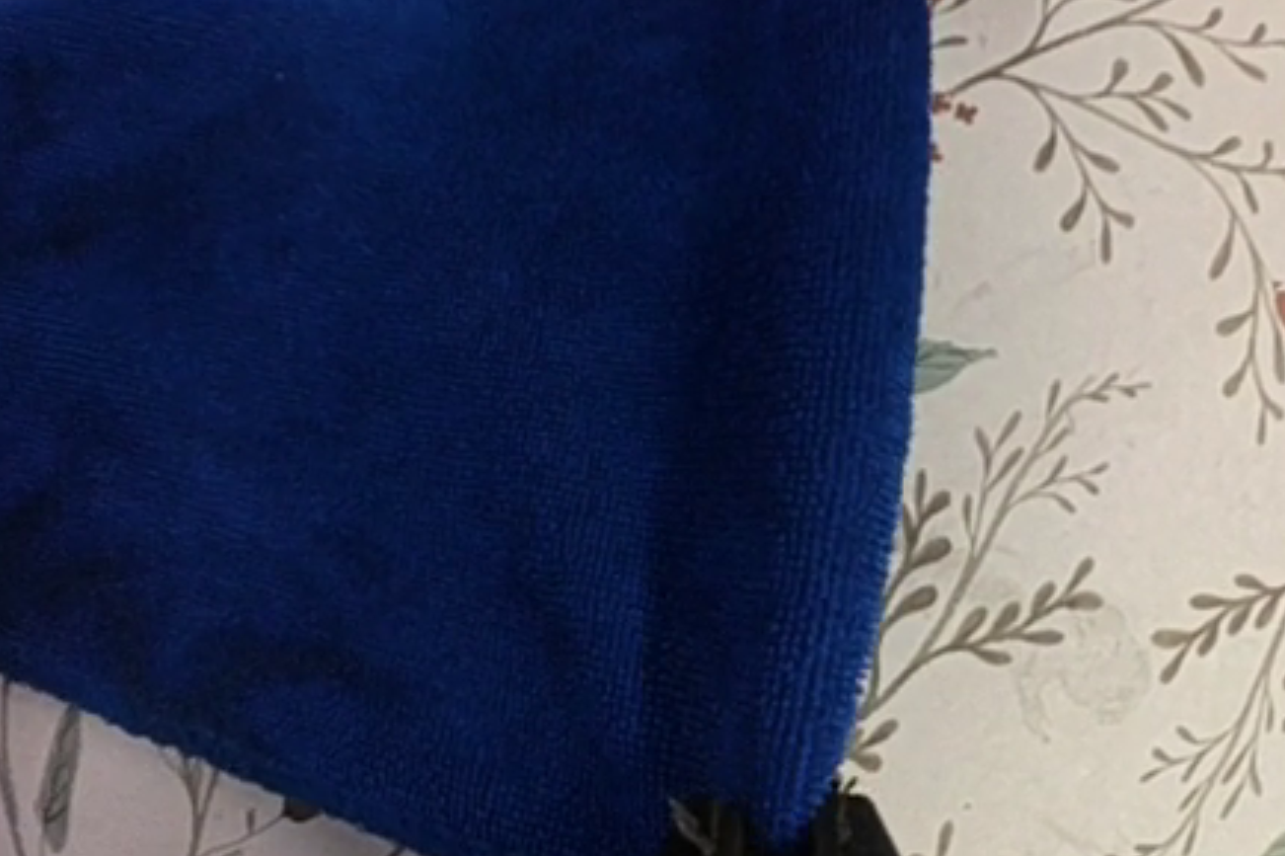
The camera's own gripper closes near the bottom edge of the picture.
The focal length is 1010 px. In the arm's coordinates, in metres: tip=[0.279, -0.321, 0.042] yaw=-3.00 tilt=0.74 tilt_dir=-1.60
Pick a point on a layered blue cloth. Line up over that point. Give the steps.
Layered blue cloth: pixel (380, 250)
Going straight down, the gripper lands at: (779, 833)
Error right in the image ~ -0.050 m
Error up in the image ~ 0.069 m
Image right, in the arm's axes = (cos(yaw), sin(yaw)) = (cos(-3.00), sin(-3.00)) = (-0.990, -0.141)
Image up, in the arm's axes = (-sin(yaw), cos(yaw)) = (0.141, -0.990)
Move = error right * image right + error up * image up = -0.050 * (-0.990, -0.141) + 0.069 * (0.141, -0.990) = (0.059, -0.061) m
Goal = tip + move = (0.279, -0.321) + (0.059, -0.061) = (0.338, -0.382) m
Distance to move = sqrt(0.059**2 + (-0.061)**2) = 0.085 m
Lined up before the move (within 0.02 m)? 0.085 >= 0.02, so no
